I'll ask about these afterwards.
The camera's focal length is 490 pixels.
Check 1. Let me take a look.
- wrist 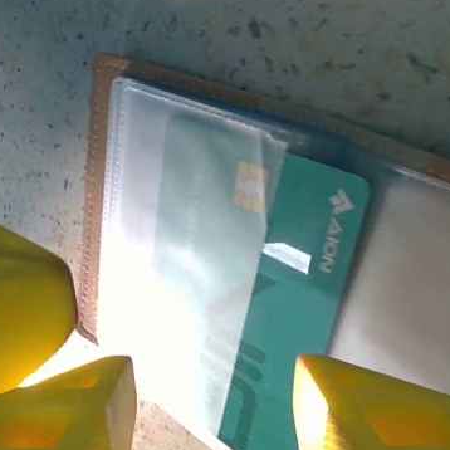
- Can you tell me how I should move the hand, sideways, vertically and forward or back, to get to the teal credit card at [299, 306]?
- Right by 0.019 meters, then up by 0.002 meters, then forward by 0.020 meters.
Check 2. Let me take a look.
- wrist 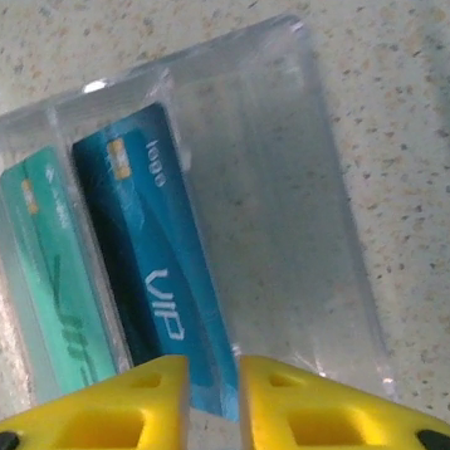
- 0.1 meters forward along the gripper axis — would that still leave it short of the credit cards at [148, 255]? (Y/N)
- N.
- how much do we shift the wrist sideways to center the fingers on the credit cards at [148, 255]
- Left by 0.017 meters.
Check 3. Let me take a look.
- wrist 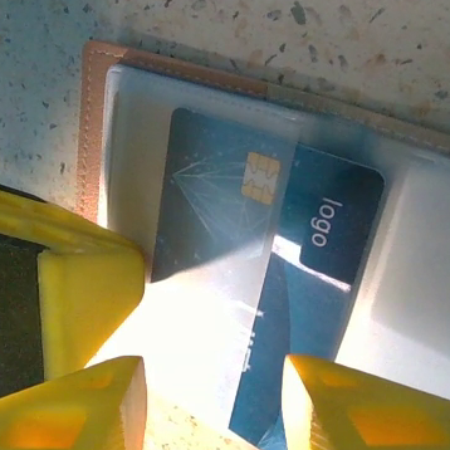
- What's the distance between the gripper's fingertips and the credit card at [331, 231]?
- 0.041 meters.
